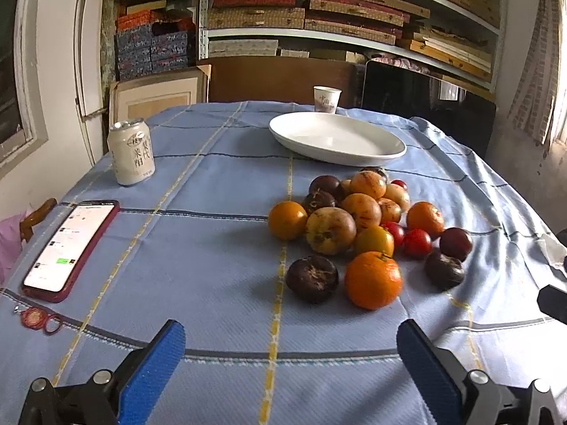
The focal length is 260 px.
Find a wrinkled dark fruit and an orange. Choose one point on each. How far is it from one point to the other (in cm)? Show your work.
Wrinkled dark fruit: pixel (311, 278), depth ≈ 19.4 cm
Orange: pixel (373, 281), depth ≈ 17.9 cm
Gap in the image plane ≈ 4.3 cm
Depth gap = 19.4 - 17.9 = 1.5 cm
Total distance = √(gap in the image plane² + depth gap²) = √(4.3² + 1.5²) = 4.6 cm
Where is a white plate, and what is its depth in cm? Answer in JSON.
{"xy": [330, 138], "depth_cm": 48.8}
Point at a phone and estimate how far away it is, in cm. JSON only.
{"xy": [69, 259], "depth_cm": 20.0}
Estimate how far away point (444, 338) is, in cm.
15.2
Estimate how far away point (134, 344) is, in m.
0.16
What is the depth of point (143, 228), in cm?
25.6
